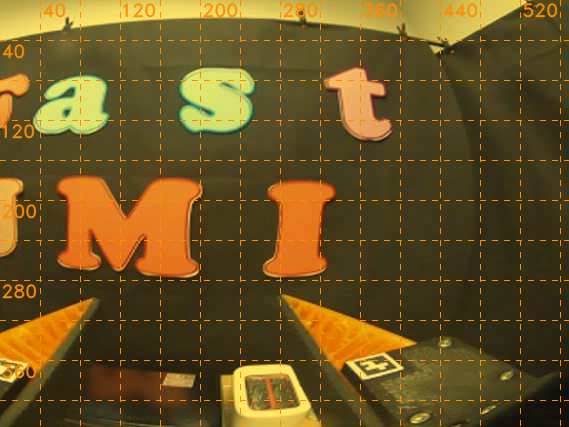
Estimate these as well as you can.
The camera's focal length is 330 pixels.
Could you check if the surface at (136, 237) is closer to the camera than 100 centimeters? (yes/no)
Yes.
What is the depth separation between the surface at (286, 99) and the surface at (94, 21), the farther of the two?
About 29.7 centimeters further away.
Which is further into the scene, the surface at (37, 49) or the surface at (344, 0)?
The surface at (344, 0), I'd say.
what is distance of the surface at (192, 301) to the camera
It's 68.3 centimeters away.
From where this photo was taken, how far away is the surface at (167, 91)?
The camera is 64.4 centimeters from the surface at (167, 91).
